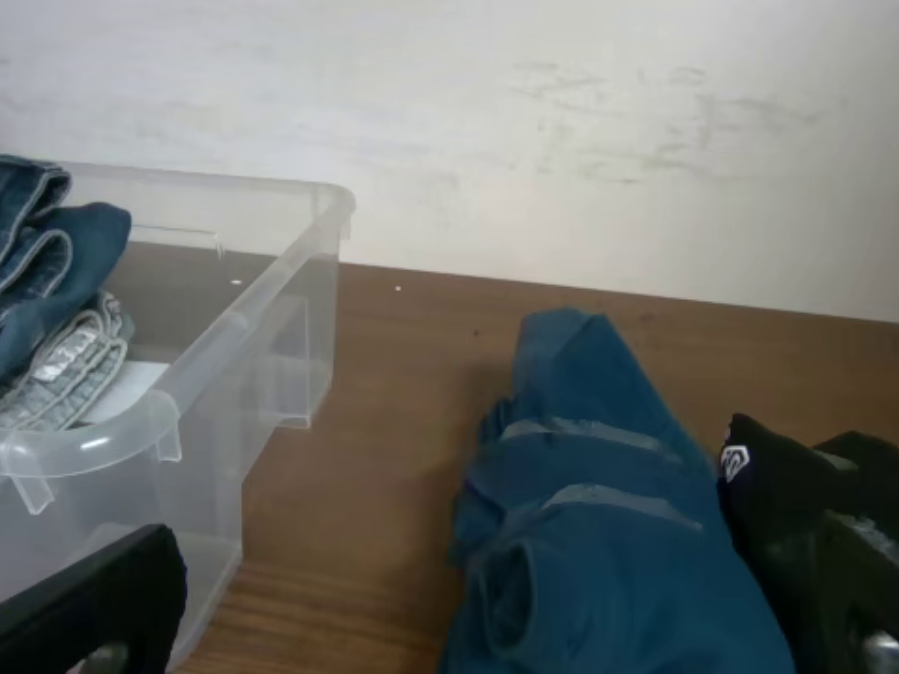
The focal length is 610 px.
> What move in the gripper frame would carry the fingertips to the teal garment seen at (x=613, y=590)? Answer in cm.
4.6 centimetres right, 8.8 centimetres down, 7.5 centimetres forward
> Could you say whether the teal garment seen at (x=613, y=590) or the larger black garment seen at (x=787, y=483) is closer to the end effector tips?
the teal garment
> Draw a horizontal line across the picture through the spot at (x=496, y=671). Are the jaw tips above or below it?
above
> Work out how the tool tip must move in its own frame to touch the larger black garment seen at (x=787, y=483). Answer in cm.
15.7 centimetres right, 12.2 centimetres down, 17.4 centimetres forward
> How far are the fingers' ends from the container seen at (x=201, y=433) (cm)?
approximately 19.3 centimetres
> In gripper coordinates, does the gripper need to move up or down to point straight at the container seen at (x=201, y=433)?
down
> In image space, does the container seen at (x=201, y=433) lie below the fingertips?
no
